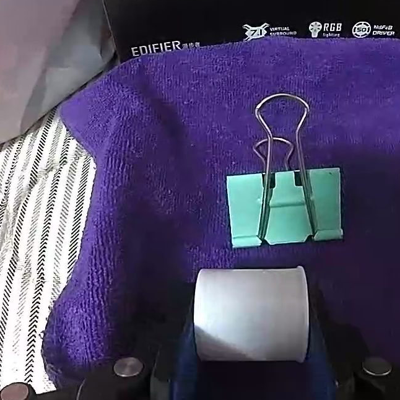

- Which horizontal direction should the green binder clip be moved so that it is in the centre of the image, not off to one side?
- left
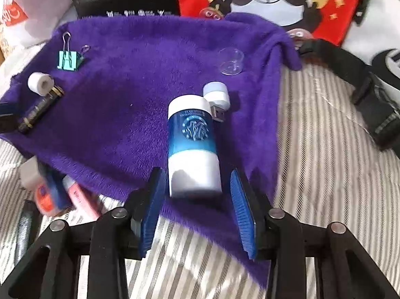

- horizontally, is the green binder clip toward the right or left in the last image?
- left
